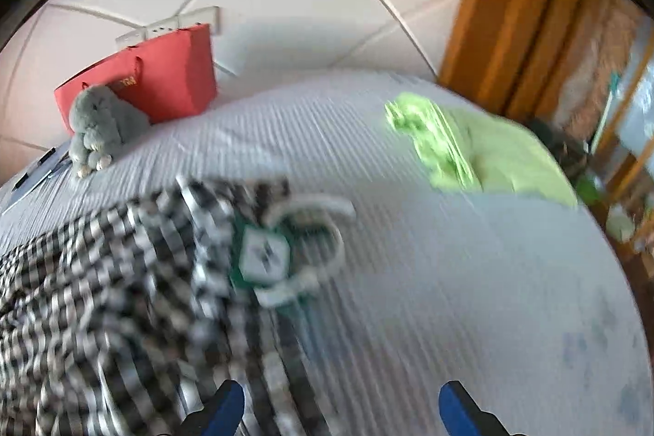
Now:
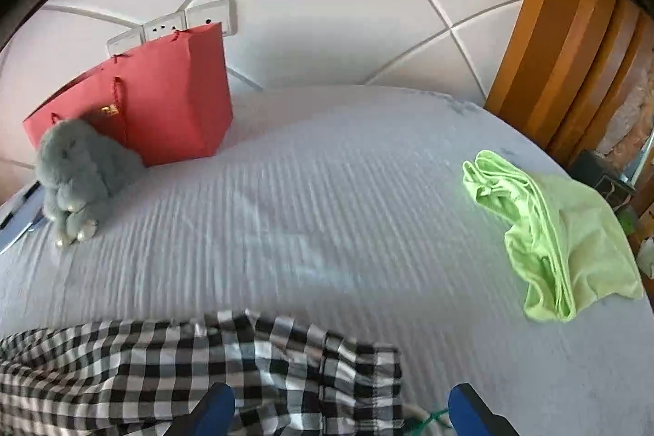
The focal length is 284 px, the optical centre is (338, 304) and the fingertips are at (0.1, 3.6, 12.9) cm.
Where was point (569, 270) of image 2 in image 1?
[471, 160]
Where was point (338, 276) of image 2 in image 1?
[280, 163]
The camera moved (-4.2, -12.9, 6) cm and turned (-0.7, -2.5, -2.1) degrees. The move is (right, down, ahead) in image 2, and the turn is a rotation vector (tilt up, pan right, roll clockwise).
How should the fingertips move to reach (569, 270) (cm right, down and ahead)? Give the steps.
In image 1: (471, 160)
Lens distortion: too large to triangulate
Estimated depth ~ 20.0 cm
Right of the camera ~ 21.7 cm
Down from the camera ~ -3.2 cm
From the fingertips = (right, down, depth) - fingertips = (21.7, -3.2, 20.0) - (0.1, 3.6, 12.9) = (21.6, -6.8, 7.1) cm
Between the fingers? no
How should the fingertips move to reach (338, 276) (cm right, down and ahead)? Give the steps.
In image 1: (280, 163)
Lens distortion: too large to triangulate
Estimated depth ~ 19.8 cm
Right of the camera = (x - centre x) * depth / focal length = (338 - 338) * 19.8 / 284 = 0.0 cm
Down from the camera = (y - centre y) * depth / focal length = (276 - 304) * 19.8 / 284 = -2.0 cm
From the fingertips = (right, down, depth) - fingertips = (0.0, -2.0, 19.8) - (0.1, 3.6, 12.9) = (-0.1, -5.6, 6.9) cm
Between the fingers? no
